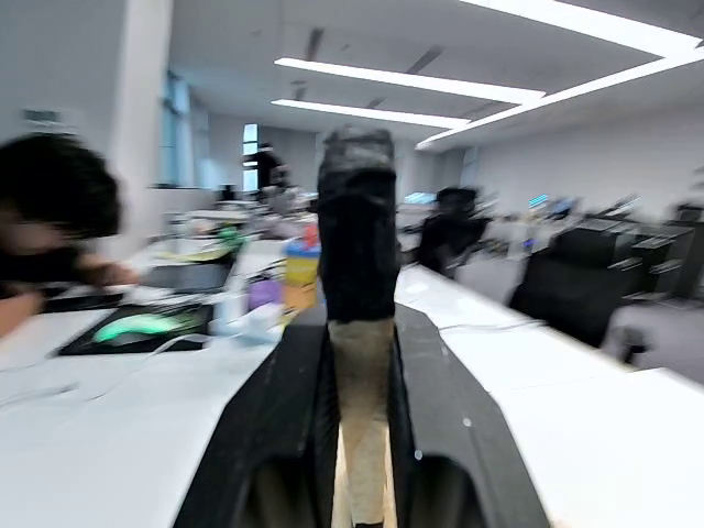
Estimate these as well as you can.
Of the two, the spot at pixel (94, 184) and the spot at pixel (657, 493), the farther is the spot at pixel (94, 184).
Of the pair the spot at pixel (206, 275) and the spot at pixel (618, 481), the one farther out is the spot at pixel (206, 275).
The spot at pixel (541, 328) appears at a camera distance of 79.3 cm.
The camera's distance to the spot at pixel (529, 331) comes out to 76.6 cm.
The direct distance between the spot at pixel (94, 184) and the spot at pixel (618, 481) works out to 100.6 cm.
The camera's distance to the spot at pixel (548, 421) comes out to 45.5 cm.
